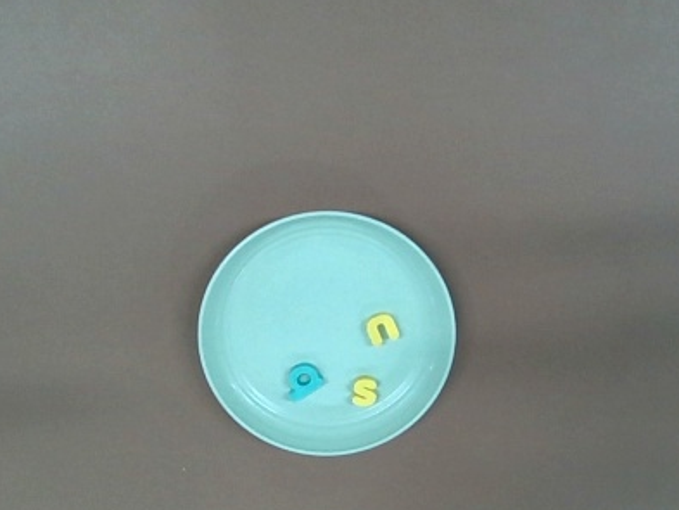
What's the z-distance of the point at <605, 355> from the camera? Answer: 0.544 meters.
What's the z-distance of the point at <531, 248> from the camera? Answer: 0.524 meters.
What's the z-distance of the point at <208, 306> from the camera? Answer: 0.505 meters.
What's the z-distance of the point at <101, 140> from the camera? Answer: 0.501 meters.
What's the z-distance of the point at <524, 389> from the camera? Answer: 0.549 meters.
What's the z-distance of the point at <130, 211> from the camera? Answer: 0.512 meters.
